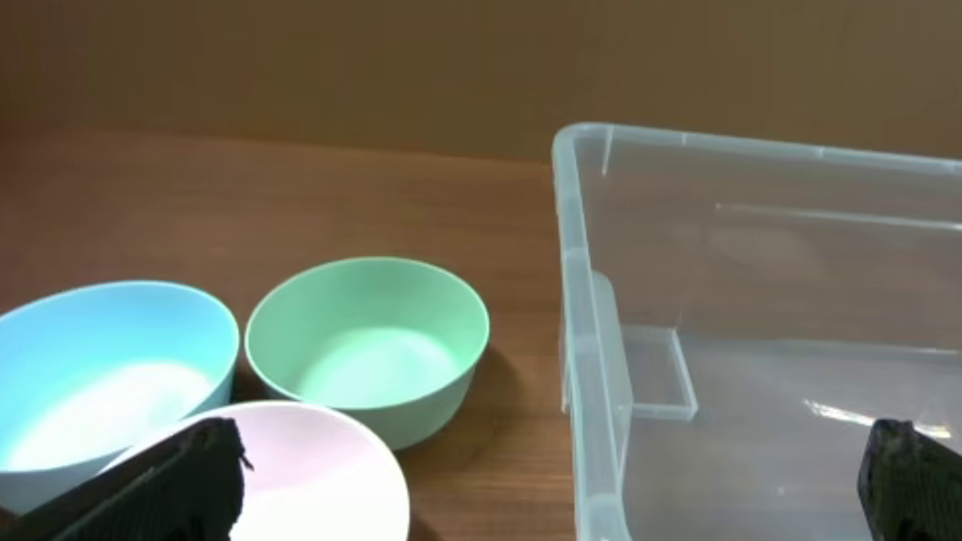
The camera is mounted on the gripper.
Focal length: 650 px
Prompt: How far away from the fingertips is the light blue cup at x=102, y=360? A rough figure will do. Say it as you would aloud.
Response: thirty-three centimetres

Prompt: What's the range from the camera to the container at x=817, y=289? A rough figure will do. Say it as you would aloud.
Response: forty centimetres

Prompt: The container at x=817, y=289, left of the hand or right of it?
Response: right

